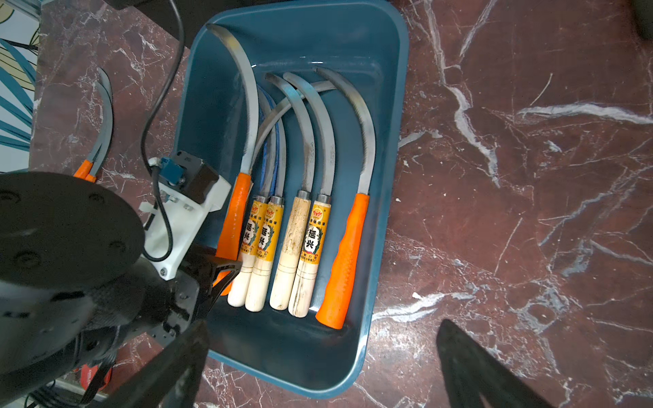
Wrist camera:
### Depth reading at the tray at column 335, row 46 in inches? Answer in a sentence.
The picture puts the tray at column 335, row 46 at a depth of 10.8 inches.

### Determine the distance from the tray at column 335, row 46 to the surface at column 311, row 104. (Unit: inches) Answer in a sentence.
Measured in 3D, the distance from the tray at column 335, row 46 to the surface at column 311, row 104 is 2.7 inches.

### What distance separates the surface at column 311, row 104 from the camera in inches? Answer in a sentence.
From the viewpoint of this photo, the surface at column 311, row 104 is 11.4 inches away.

### Is the surface at column 151, row 63 at a shallower depth than the surface at column 449, row 167? Return a boolean.
false

### From this vantage point, how far off is the surface at column 220, row 195 in inches? Answer in a sentence.
The camera depth at the surface at column 220, row 195 is 8.4 inches.

### Which sits further from the lens, the surface at column 418, row 312 or the surface at column 209, row 115? Answer in a sentence.
For the surface at column 209, row 115 versus the surface at column 418, row 312, the deeper object is the surface at column 209, row 115.

